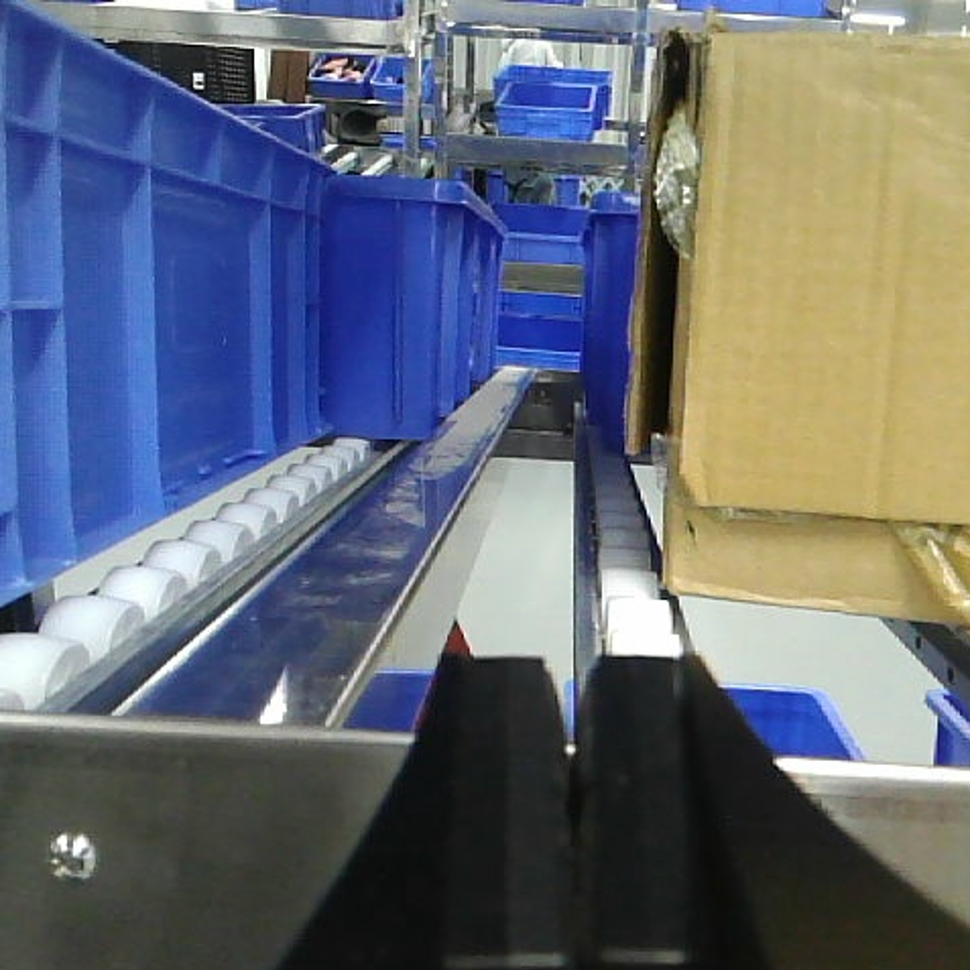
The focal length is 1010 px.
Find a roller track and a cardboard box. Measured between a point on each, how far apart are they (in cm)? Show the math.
Roller track: pixel (226, 537), depth ≈ 42.4 cm
Cardboard box: pixel (936, 306), depth ≈ 33.1 cm
Offset across the image ≈ 27.5 cm
Depth offset = 42.4 - 33.1 = 9.3 cm
Total distance = sqrt(offset across the image^2 + depth offset^2) = sqrt(27.5^2 + 9.3^2) = 29.0 cm
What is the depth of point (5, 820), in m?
0.20
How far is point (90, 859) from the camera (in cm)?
20.1
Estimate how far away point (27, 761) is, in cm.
19.9
